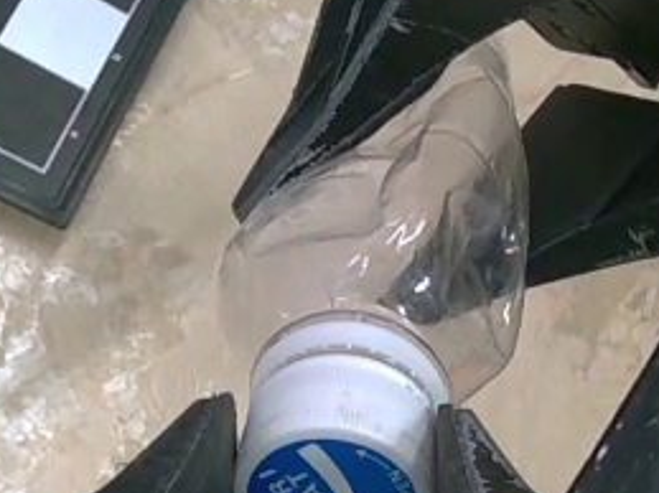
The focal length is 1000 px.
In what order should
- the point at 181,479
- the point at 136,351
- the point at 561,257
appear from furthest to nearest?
the point at 136,351
the point at 561,257
the point at 181,479

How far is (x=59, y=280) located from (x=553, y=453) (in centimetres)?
22.1

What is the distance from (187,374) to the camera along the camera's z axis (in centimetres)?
37.8

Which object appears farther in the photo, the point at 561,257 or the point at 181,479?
the point at 561,257

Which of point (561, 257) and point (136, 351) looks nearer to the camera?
point (561, 257)

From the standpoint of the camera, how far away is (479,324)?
178mm

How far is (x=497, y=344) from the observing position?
183 millimetres

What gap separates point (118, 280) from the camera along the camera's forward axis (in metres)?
0.377

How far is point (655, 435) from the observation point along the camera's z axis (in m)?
0.448

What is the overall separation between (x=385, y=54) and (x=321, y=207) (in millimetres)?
31

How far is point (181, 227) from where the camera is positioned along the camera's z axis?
1.284ft

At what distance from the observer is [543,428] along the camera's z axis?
43.1 centimetres

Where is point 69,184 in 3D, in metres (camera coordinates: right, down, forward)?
(-0.092, -0.022, 0.359)

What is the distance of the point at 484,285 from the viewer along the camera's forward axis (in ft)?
0.591

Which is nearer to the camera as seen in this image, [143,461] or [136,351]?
[143,461]

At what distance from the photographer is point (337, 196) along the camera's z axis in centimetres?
17.8

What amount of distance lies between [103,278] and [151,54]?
87 mm

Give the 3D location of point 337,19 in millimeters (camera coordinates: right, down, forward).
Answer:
(2, -51, 224)

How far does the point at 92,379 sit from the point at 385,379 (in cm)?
24.1

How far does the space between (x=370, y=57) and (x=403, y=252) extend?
3.9cm

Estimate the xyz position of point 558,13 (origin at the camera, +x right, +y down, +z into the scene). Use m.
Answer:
(0.049, -0.049, 0.208)

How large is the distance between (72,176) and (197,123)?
0.063 meters

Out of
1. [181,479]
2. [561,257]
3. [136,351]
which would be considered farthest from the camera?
[136,351]
